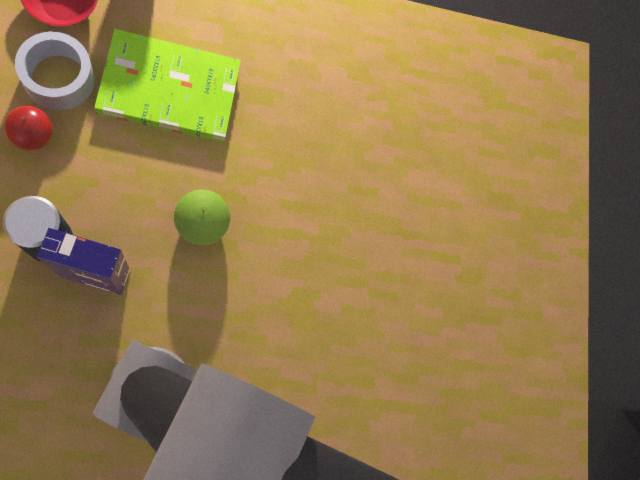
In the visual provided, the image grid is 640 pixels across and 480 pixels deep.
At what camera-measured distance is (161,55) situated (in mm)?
958

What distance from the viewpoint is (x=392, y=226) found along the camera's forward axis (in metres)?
1.01

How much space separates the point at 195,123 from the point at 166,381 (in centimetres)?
49.6

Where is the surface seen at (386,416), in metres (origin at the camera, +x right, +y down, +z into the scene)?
(0.101, 0.268, 0.945)

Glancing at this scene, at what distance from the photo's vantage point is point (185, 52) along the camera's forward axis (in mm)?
967

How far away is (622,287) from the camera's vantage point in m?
1.87

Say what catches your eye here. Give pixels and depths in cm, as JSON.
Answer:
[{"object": "box", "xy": [84, 261], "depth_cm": 73.5}]

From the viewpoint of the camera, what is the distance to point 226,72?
97.6 centimetres

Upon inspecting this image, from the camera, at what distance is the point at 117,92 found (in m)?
0.93

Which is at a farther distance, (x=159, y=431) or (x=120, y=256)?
(x=120, y=256)

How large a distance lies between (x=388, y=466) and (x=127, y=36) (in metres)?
0.76

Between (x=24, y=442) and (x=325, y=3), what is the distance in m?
0.82

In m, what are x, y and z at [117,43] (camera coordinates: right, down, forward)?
(-0.308, -0.299, 0.946)

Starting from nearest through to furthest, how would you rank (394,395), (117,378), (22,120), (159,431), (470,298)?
(159,431) < (117,378) < (22,120) < (394,395) < (470,298)

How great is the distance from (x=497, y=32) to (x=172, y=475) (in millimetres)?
1012

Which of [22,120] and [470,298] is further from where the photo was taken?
[470,298]

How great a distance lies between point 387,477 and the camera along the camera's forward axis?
440 mm

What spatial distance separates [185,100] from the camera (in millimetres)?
952
